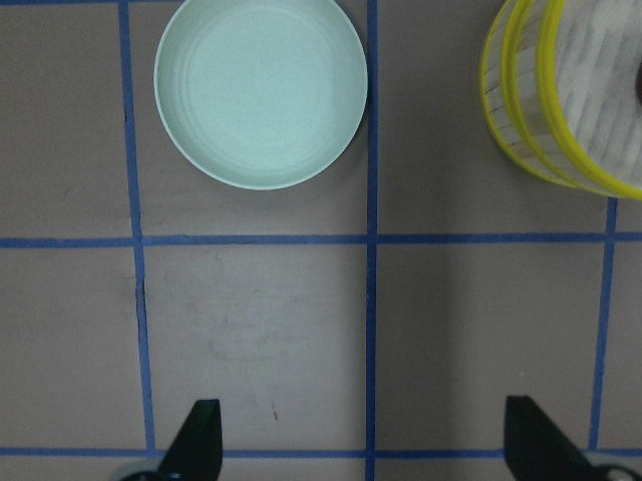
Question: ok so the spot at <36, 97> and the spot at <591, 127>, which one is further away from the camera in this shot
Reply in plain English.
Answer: The spot at <36, 97> is further.

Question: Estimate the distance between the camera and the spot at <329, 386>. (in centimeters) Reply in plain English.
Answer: Estimated at 49.8 cm.

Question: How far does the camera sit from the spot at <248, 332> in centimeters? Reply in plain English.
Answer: 49.1 cm or so.

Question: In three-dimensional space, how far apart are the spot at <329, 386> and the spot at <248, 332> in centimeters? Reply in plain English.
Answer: About 10.5 cm.

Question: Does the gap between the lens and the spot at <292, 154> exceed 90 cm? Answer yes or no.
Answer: no

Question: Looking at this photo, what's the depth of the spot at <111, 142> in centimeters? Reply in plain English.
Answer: Maybe 46.6 cm.

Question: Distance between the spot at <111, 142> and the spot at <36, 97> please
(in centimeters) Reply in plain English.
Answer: My estimate is 8.6 cm.

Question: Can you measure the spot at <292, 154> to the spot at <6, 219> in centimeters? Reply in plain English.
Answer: It comes to 30.5 cm.

